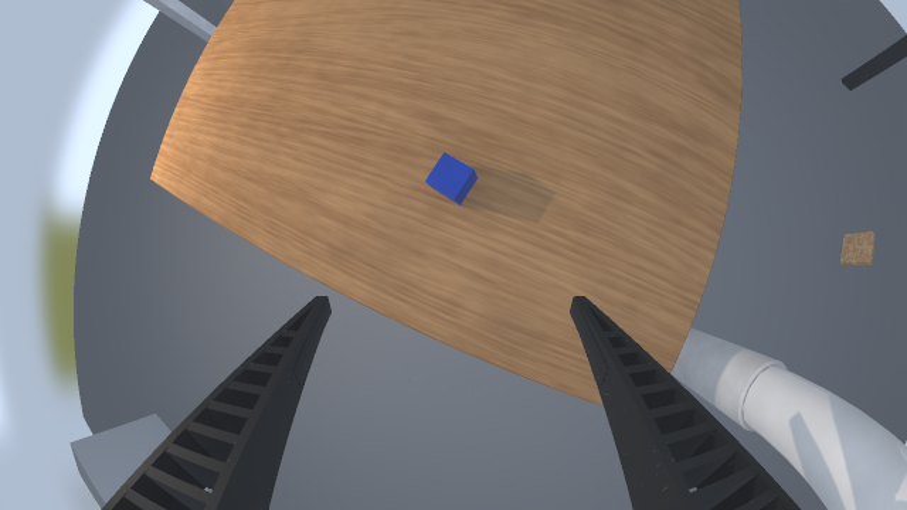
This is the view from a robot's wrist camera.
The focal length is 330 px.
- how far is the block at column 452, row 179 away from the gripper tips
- I estimate 18.1 cm.
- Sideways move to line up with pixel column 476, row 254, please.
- Probably 2.5 cm to the right.
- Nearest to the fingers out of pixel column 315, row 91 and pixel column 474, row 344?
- Go with pixel column 474, row 344.
